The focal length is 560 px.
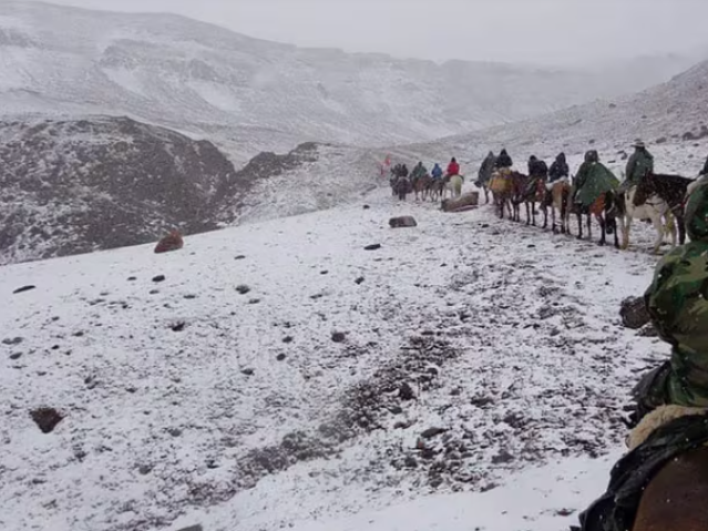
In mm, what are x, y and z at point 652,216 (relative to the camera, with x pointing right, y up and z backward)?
(6460, 1057, -11732)

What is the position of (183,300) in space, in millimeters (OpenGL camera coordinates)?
(-4006, -836, -13409)

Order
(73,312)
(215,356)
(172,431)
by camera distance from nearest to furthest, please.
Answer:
(172,431) → (215,356) → (73,312)

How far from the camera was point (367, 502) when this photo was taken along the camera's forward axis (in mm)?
6795

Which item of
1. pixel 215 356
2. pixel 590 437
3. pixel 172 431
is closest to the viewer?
pixel 590 437

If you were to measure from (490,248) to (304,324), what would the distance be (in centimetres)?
565

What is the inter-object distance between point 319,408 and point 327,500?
7.05 feet

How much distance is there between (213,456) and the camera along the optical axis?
8777mm

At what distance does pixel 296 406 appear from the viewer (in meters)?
9.46

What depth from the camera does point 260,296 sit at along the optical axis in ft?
43.8

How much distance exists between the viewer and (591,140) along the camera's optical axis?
39.5m

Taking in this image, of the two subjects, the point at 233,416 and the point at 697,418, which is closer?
the point at 697,418

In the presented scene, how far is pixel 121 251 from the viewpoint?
19149 mm

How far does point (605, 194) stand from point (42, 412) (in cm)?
1241

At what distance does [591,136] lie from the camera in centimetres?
4095

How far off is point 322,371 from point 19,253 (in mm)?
22128

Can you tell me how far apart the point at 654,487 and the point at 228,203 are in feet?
109

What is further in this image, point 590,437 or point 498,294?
point 498,294

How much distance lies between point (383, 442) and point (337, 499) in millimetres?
1120

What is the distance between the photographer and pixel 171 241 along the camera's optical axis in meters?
18.2

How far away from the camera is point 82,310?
13.3 meters

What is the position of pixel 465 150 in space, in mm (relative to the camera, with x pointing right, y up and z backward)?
(10383, 10673, -51131)

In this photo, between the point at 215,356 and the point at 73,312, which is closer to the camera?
the point at 215,356
